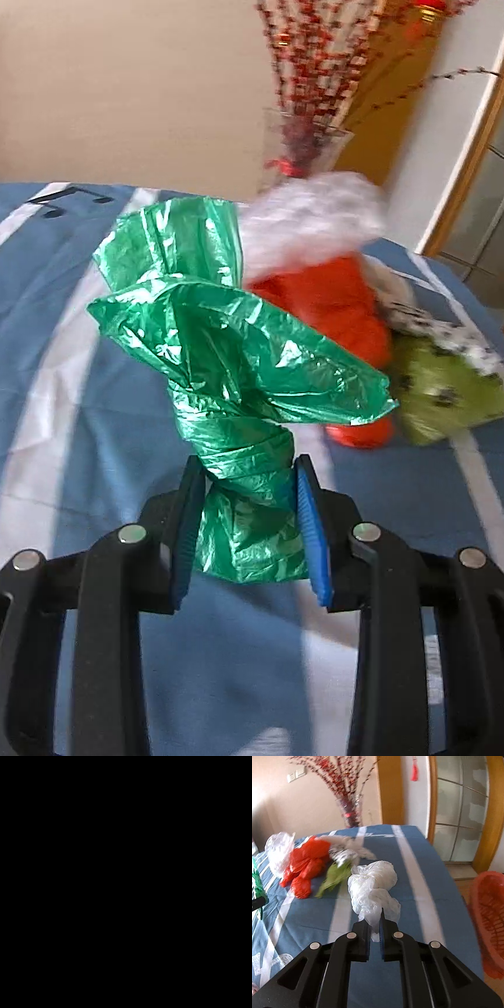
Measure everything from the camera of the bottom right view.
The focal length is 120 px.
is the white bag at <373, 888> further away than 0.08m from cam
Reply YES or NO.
YES
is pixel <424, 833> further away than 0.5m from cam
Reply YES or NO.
YES
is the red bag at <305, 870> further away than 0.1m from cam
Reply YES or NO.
YES
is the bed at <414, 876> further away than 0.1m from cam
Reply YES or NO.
YES
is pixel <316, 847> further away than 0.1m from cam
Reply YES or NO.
YES
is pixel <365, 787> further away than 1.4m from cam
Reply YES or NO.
NO
